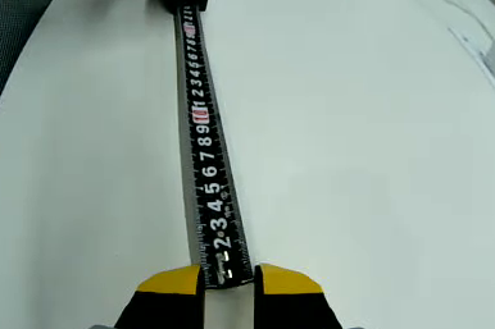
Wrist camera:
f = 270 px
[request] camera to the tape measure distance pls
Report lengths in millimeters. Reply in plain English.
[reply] 144mm from the camera.
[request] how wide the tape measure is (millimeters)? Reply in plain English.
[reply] Close to 26mm.
